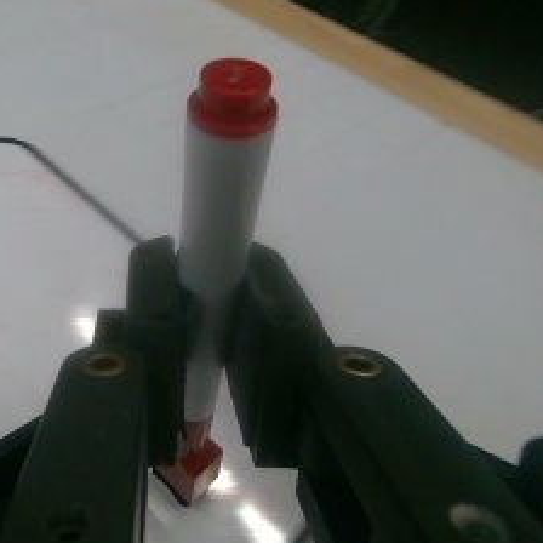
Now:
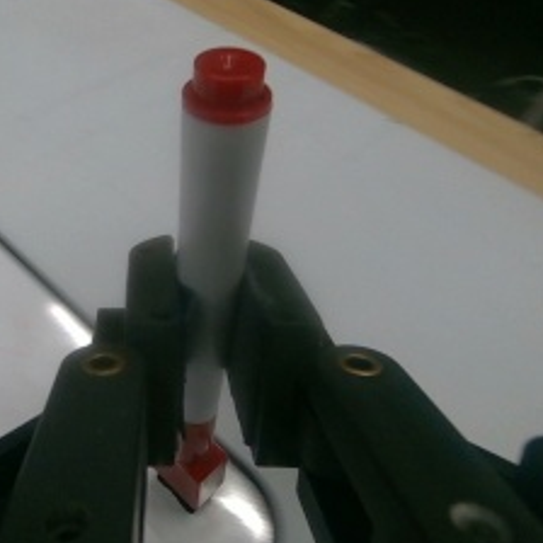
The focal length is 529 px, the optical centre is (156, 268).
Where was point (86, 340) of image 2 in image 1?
hidden
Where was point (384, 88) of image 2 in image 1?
[432, 98]
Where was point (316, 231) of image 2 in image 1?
[377, 216]
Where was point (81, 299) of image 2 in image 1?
hidden
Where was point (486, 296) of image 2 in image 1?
[538, 280]
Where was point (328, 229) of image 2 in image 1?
[388, 214]
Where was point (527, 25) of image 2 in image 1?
out of view
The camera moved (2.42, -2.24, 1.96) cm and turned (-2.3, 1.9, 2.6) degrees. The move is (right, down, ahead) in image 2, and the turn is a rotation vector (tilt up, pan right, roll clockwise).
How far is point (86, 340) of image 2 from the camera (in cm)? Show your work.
In image 1: hidden, so can't triangulate
Depth: about 17.5 cm
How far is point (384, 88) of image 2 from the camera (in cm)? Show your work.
In image 1: (432, 98)
Lens distortion: small
Corrected for the turn = (432, 98) rotated by (2.3, -1.9, -2.6) degrees = (405, 65)
Shift in y = 65 - 88 = -23 px
Pixels from centre = 65 - 268 = -203 px
Depth = (focal length * move down - pixels from centre * move ahead) / shift = (529 * (-2.24) - (-203) * 1.96) / (-23) = (-1184.96 - (-397.88)) / (-23) = -787.08 / (-23) = 34.2 cm
